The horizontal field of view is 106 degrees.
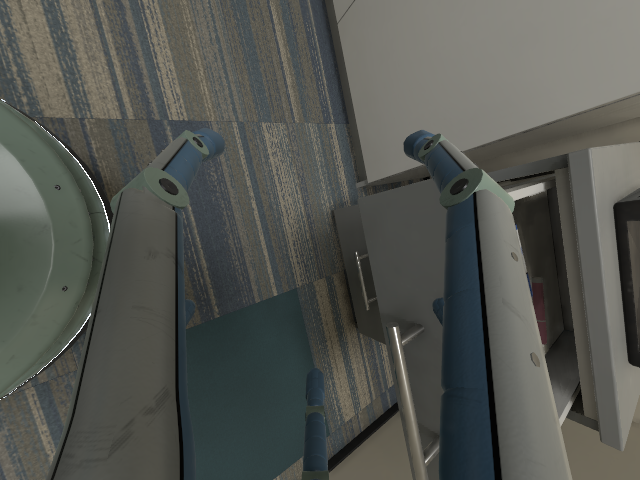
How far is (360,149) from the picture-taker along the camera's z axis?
0.855 m

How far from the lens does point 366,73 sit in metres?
0.705

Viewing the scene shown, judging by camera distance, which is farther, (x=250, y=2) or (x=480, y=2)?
(x=250, y=2)

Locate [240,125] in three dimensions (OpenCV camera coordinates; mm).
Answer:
(-220, -317, 672)

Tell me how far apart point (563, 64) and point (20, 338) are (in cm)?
83.0

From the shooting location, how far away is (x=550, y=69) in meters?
0.399

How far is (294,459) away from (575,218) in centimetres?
89.4

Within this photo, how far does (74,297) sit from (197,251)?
30.8 centimetres

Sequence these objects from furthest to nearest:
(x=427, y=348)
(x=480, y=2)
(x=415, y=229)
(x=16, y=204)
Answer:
(x=480, y=2) → (x=16, y=204) → (x=427, y=348) → (x=415, y=229)

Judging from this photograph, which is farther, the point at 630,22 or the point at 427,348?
the point at 630,22

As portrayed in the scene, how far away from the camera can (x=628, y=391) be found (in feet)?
1.195

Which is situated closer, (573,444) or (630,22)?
(630,22)

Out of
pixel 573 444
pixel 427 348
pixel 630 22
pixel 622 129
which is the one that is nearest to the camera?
pixel 427 348

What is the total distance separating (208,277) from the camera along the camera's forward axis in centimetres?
61.8

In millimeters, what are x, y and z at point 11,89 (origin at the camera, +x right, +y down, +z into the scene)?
(-577, -282, 454)

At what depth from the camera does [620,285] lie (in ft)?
1.177

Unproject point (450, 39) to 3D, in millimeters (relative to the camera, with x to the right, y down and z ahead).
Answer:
(274, -421, 509)

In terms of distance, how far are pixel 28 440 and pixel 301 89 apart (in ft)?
3.388

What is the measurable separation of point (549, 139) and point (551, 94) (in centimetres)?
34.1

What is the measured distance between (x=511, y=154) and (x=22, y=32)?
4.127 feet

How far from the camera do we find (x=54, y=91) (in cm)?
48.4

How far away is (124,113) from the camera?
540 mm

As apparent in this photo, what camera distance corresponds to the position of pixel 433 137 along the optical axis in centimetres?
11.0
